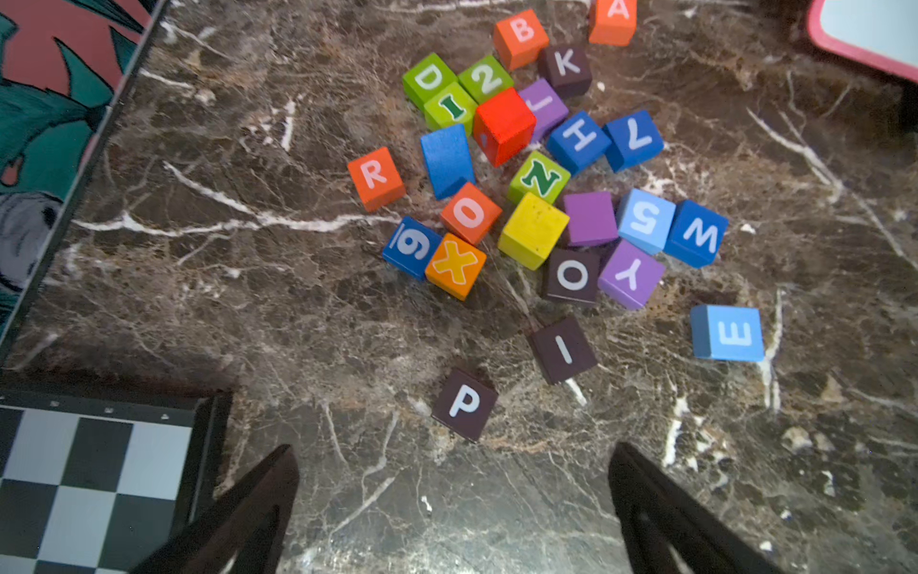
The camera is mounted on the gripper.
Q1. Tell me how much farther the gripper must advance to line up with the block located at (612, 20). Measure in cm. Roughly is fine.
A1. Looking down the gripper's axis, the fingertips are behind the block located at (612, 20) by 22 centimeters.

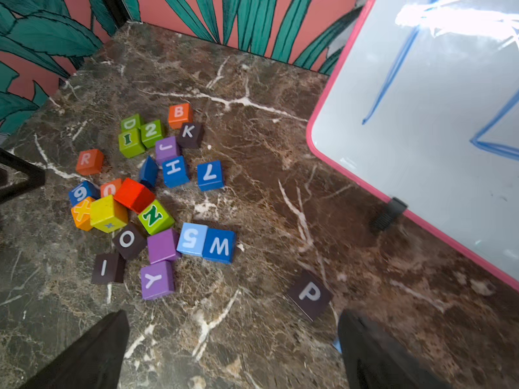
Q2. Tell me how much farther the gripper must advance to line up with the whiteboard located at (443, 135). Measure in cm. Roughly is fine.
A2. Looking down the gripper's axis, the fingertips are behind the whiteboard located at (443, 135) by 11 centimeters.

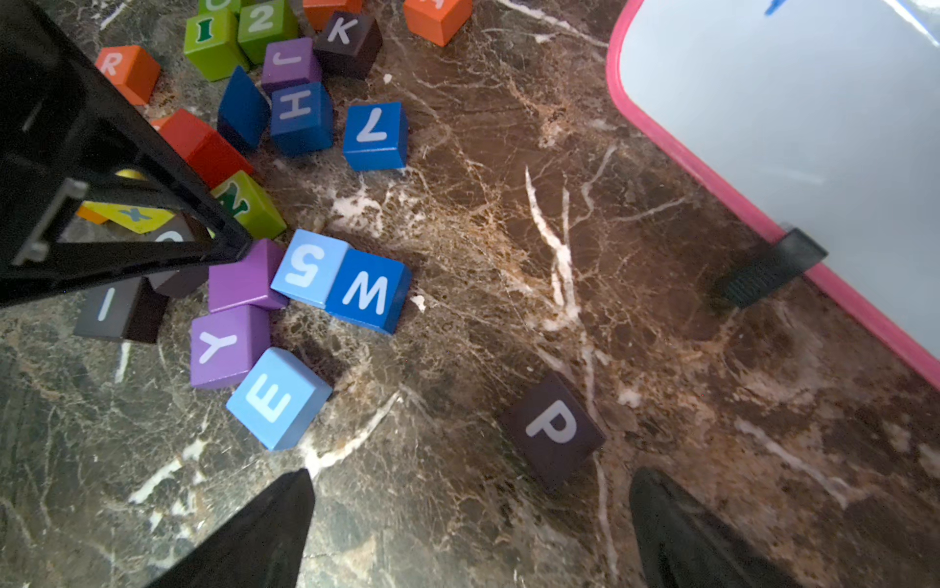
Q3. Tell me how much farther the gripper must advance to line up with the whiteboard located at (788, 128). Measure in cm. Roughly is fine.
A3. Looking down the gripper's axis, the fingertips are behind the whiteboard located at (788, 128) by 7 centimeters.

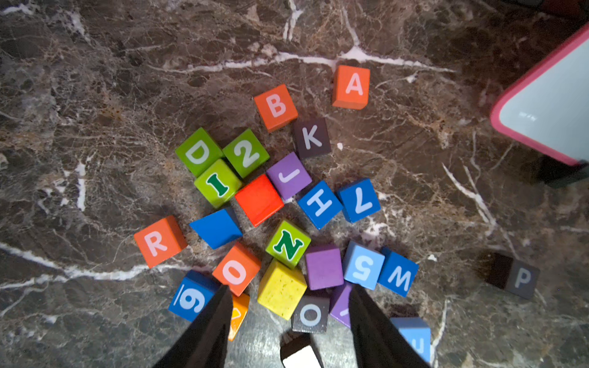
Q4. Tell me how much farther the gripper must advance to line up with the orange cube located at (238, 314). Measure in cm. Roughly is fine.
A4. Looking down the gripper's axis, the fingertips are behind the orange cube located at (238, 314) by 4 centimeters.

